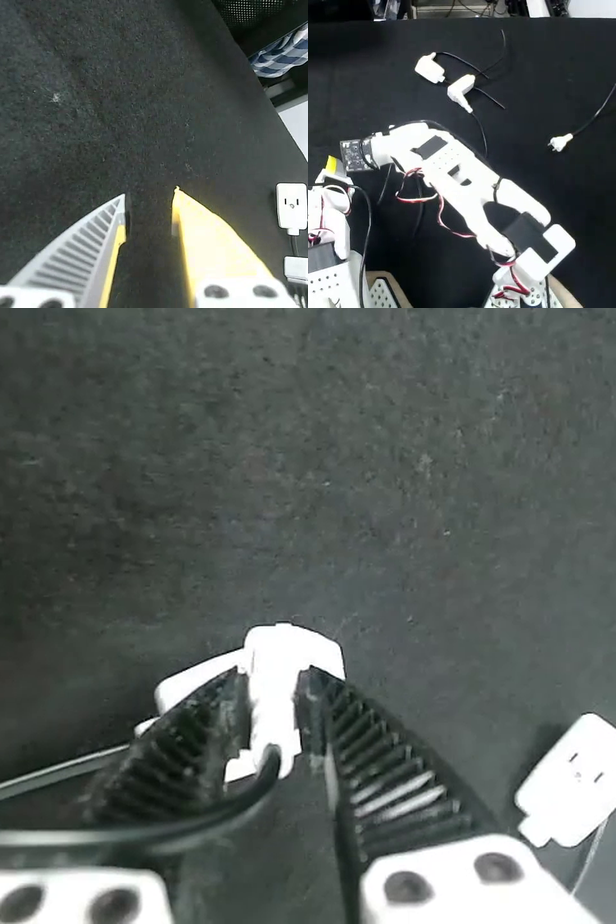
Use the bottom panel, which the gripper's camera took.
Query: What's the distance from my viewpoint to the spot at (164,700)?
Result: Roughly 155 millimeters.
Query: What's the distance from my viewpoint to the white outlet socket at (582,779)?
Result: Roughly 234 millimeters.
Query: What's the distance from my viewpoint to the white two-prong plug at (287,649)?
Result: Roughly 137 millimeters.
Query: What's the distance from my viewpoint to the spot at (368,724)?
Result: Roughly 112 millimeters.
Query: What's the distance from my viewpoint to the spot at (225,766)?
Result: Roughly 106 millimeters.
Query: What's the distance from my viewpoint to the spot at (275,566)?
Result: Roughly 172 millimeters.
